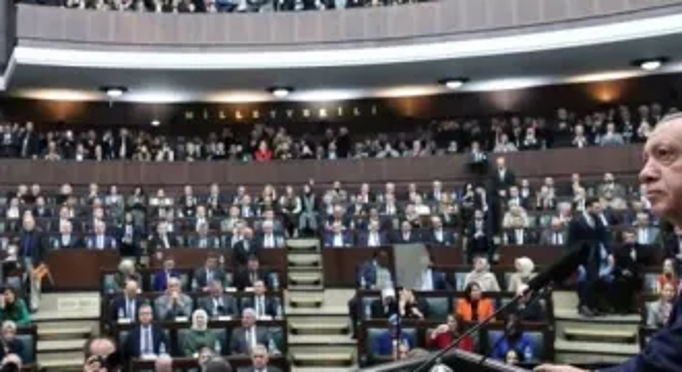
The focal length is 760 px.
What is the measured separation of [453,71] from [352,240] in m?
6.36

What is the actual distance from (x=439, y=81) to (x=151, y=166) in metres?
6.56

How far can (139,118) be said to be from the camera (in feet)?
57.2

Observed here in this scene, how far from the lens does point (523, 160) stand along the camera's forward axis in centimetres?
1494

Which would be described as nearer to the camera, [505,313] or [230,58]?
[505,313]

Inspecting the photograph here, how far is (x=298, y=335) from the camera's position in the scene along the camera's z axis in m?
9.12

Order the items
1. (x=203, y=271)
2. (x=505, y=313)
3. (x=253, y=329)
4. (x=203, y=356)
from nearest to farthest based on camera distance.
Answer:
1. (x=505, y=313)
2. (x=203, y=356)
3. (x=253, y=329)
4. (x=203, y=271)

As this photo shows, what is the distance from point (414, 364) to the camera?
196cm

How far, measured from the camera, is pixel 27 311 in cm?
779

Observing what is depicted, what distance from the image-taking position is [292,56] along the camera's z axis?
15.6 metres

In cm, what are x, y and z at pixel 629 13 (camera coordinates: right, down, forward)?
(488, -306, 1462)

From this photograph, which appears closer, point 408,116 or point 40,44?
point 40,44

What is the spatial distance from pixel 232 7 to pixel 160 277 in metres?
8.48

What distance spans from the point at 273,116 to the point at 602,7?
704 centimetres

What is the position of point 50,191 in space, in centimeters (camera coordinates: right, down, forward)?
(-527, 12, 1320)

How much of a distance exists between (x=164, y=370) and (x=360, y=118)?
1325 centimetres

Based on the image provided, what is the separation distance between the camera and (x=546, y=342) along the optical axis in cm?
740

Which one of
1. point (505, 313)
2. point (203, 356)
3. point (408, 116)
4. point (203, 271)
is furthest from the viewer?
point (408, 116)

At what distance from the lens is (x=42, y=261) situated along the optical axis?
9.38 metres

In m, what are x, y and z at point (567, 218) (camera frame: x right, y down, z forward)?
(2.89, 0.40, 11.09)

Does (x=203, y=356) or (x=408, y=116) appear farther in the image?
(x=408, y=116)

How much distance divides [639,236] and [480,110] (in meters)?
7.96

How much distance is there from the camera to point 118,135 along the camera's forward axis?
1620 cm
